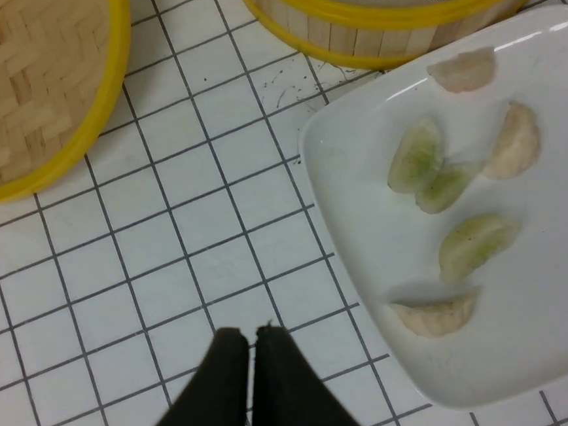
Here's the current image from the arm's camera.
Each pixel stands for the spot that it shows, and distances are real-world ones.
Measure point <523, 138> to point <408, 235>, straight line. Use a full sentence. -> Measured point to point, point <523, 138> and point <408, 235> are 9.9 centimeters apart.
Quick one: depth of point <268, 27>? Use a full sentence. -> Seen from the camera, point <268, 27> lies at a depth of 47.0 centimeters.
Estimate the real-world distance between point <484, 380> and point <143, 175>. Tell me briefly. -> As the crow flies, point <484, 380> to point <143, 175> is 28.3 centimeters.
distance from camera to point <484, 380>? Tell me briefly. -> In camera coordinates, point <484, 380> has a depth of 40.1 centimeters.
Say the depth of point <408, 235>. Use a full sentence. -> From the viewpoint of this photo, point <408, 235> is 42.6 centimeters away.
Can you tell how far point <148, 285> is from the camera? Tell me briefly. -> The depth of point <148, 285> is 43.2 centimeters.
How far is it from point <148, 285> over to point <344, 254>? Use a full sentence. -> Measured point to point, point <148, 285> and point <344, 254> are 14.6 centimeters apart.
